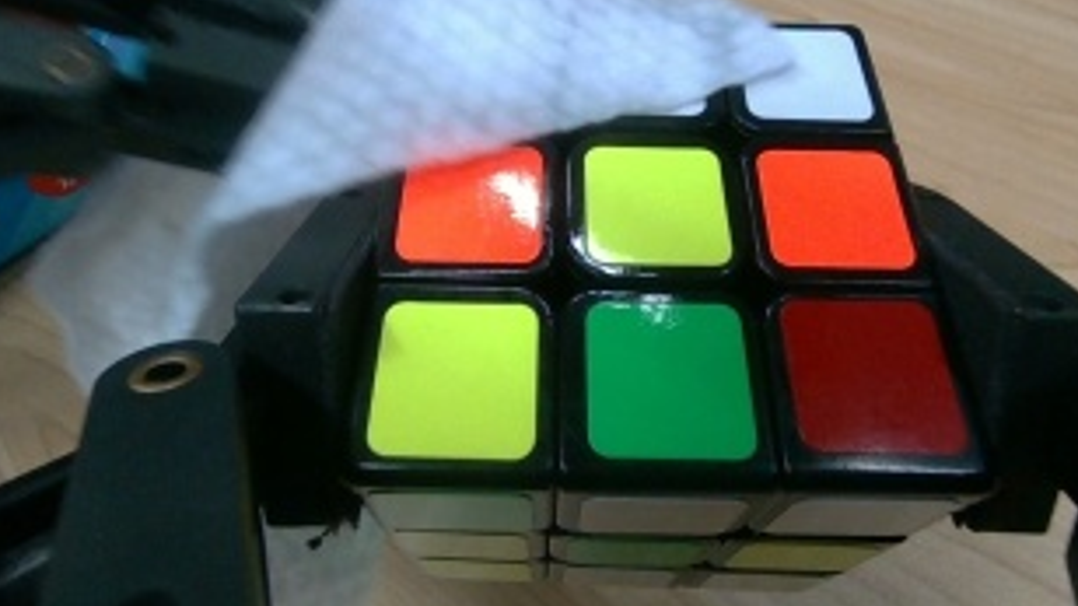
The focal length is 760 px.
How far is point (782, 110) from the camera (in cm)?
9.6
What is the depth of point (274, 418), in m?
0.07
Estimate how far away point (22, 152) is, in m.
0.09
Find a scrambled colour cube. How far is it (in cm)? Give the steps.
Location: (652, 313)
Opposite edges: (351, 455), (929, 262)
Span in pixels = √((929 − 351)² + (455 − 262)²) = 609 px
Real span ≈ 6.4 cm
Distance from the camera = focal length × real span ÷ span in pixels = 760 × 6.4 ÷ 609 = 8.0 cm
